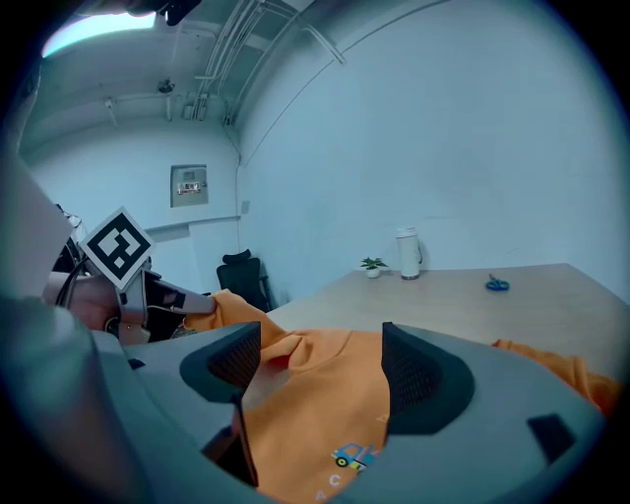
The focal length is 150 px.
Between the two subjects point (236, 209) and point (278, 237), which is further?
point (236, 209)

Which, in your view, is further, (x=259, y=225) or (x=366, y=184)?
(x=259, y=225)

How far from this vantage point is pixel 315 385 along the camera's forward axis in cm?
17.0

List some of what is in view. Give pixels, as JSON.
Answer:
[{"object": "printed chest", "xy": [316, 422]}]

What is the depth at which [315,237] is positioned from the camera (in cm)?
100.5

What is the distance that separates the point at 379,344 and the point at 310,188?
3.100 feet

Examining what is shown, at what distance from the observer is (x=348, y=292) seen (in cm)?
52.7

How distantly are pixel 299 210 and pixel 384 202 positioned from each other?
24.41 inches

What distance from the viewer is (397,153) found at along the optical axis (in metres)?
0.532

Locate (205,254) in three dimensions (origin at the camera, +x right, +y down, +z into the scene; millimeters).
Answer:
(-1340, 26, 1567)

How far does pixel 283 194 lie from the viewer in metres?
1.174

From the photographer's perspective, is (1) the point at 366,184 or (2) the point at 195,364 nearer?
(2) the point at 195,364

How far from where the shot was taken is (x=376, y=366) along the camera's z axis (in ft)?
0.606

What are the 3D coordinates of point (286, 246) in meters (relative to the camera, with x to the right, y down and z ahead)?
(-0.250, -0.050, 1.278)

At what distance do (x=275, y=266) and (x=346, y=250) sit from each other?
0.907 m

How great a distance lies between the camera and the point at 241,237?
183.5 centimetres

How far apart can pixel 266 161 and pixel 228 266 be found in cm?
119.6

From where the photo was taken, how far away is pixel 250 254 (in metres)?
1.719
